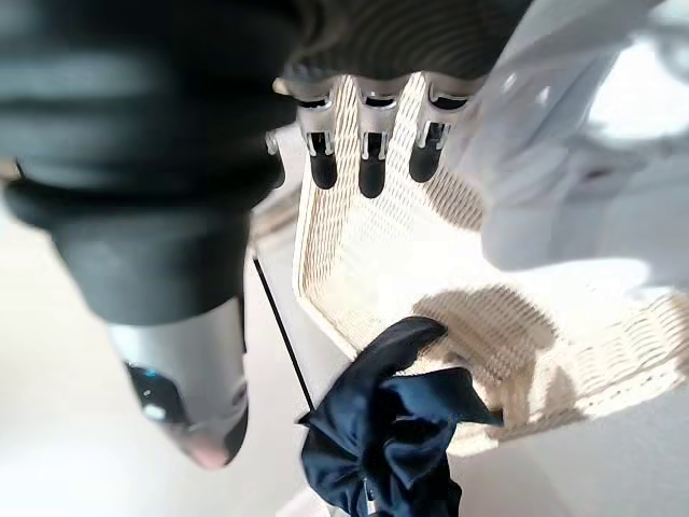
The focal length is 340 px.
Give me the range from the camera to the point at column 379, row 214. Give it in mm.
406

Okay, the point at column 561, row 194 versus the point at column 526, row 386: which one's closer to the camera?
point at column 561, row 194

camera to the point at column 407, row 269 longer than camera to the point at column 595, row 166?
yes

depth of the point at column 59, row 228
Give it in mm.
56

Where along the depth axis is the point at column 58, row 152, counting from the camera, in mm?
49

